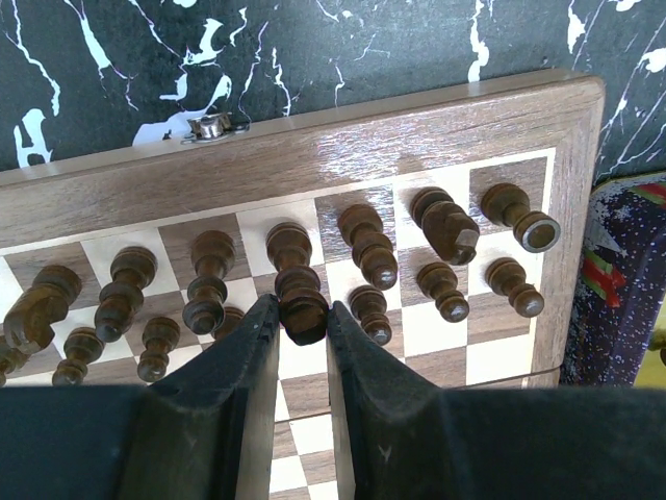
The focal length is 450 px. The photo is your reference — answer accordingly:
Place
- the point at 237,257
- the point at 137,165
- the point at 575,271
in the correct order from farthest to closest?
the point at 575,271
the point at 237,257
the point at 137,165

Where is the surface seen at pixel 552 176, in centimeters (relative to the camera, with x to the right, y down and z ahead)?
(8.6, -2.9, 18.2)

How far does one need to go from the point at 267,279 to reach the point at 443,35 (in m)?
0.12

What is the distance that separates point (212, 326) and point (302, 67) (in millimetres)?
103

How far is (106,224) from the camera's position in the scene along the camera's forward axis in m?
0.17

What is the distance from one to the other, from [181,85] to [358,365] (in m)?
0.13

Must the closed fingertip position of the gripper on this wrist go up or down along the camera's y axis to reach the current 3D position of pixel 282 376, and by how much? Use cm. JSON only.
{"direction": "down", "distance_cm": 4.1}

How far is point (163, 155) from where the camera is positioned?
15.9 centimetres

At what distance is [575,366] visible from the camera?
9.58 inches

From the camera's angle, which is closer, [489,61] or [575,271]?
[489,61]

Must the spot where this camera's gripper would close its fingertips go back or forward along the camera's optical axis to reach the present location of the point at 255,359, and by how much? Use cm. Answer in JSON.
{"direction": "back", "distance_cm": 5.8}

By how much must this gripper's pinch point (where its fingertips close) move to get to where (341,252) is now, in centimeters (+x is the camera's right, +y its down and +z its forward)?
(1.4, -1.8, 3.7)

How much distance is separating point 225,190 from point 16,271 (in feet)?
0.30

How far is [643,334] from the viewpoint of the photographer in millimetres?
191

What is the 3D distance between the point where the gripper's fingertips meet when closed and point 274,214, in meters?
0.04

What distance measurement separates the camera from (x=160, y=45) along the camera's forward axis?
0.530ft

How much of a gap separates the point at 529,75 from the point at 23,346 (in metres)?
0.21

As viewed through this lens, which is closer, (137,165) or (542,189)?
(137,165)

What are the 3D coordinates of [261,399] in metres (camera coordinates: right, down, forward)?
(-0.012, 0.025, 0.074)

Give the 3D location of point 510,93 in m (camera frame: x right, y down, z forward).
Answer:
(0.064, -0.056, 0.165)

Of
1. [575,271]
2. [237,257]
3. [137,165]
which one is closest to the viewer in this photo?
[137,165]

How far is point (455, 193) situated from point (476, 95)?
1.45 inches

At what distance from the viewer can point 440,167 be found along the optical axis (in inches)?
6.86

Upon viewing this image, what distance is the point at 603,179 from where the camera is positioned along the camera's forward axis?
0.709ft

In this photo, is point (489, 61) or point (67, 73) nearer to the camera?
point (67, 73)

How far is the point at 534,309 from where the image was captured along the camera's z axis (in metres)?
0.18

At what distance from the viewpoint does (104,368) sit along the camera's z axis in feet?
0.65
